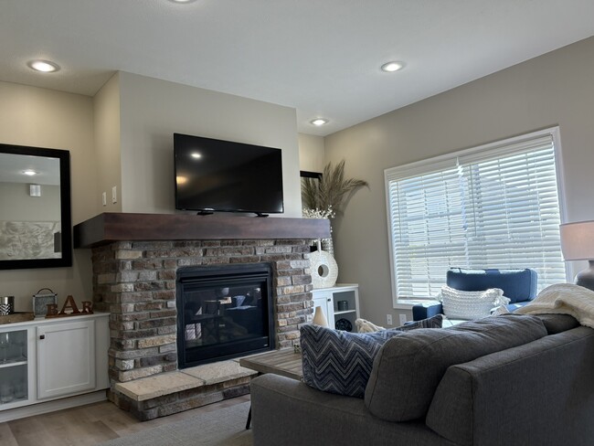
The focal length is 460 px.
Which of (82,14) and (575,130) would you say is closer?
(82,14)

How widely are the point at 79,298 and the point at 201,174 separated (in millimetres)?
1526

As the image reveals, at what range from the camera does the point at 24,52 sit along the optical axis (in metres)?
3.35

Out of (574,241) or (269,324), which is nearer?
(574,241)

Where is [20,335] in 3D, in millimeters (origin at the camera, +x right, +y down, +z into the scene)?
(-2035, 831, 3395)

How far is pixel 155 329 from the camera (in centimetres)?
366

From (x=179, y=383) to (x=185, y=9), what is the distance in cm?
256

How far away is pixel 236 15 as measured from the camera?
9.87 ft

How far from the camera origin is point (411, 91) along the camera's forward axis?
14.9 feet

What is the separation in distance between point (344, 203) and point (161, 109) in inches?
101

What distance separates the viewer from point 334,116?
5.18 m

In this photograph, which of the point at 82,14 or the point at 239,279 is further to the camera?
the point at 239,279

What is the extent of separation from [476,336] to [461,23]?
102 inches

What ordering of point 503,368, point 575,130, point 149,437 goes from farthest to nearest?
point 575,130 > point 149,437 > point 503,368

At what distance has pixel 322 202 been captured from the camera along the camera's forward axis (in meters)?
5.67

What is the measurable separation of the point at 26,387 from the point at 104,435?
86cm

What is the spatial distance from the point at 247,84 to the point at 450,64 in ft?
5.82

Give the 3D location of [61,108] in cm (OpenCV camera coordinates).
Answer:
(-208, -101, 407)

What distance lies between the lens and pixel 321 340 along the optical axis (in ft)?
5.16

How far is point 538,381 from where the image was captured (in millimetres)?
1416

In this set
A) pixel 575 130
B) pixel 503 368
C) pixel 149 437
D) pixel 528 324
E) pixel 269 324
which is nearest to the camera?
pixel 503 368

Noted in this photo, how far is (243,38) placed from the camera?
332 cm

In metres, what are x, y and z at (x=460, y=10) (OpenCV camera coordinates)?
(1.09, -1.42, 3.07)
